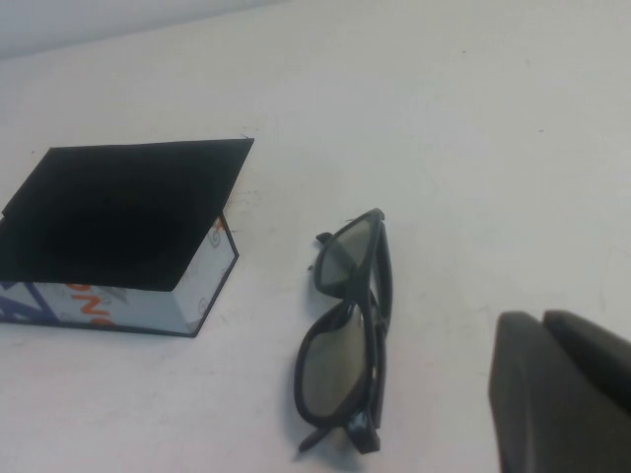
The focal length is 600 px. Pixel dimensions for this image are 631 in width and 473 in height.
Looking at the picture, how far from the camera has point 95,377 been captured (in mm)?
340

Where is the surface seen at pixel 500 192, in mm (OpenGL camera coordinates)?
(117, 36, -378)

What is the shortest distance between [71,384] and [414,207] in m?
0.232

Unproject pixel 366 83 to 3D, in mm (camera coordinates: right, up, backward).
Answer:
(47, 149, -536)

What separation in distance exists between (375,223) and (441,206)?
2.28 inches

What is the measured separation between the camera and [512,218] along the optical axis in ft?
1.172

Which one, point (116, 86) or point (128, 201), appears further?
point (116, 86)

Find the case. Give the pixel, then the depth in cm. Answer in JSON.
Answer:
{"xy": [118, 211], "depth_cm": 37.9}

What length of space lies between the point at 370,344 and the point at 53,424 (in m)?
0.176

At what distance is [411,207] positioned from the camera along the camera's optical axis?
15.25 inches

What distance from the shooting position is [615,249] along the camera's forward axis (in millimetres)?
320

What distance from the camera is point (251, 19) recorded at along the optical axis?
74.3cm

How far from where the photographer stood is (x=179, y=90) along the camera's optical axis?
620mm

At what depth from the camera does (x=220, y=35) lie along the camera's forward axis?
0.720 metres

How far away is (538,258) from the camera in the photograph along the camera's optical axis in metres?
0.328

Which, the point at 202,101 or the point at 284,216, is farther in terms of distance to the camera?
the point at 202,101

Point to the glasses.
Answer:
(341, 365)

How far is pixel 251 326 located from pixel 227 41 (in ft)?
1.521

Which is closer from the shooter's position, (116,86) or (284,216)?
(284,216)
